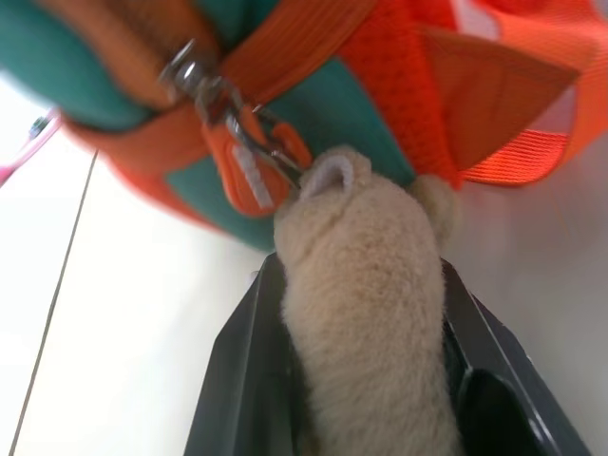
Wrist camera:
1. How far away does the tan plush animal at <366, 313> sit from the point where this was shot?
About 2.1 inches.
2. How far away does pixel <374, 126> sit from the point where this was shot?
About 3.1 inches.
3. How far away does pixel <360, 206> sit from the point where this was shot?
About 2.4 inches.
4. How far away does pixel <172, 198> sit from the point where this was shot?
About 3.6 inches.
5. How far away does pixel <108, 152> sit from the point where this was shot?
About 3.1 inches.
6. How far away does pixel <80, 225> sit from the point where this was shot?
About 7.5 inches.
